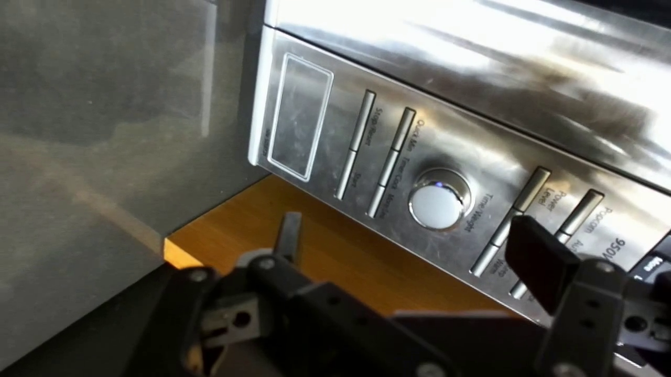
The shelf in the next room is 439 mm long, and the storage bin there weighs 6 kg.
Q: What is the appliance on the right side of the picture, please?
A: A silver microwave oven
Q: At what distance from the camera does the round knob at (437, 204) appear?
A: 7.0 inches
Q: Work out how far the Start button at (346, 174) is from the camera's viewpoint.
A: 8.6 inches
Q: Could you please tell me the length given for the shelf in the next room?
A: The shelf in the next room is 439 mm long.
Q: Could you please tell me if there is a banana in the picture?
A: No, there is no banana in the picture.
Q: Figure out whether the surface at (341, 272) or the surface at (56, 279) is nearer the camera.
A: the surface at (56, 279)
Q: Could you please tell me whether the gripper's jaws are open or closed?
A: Open
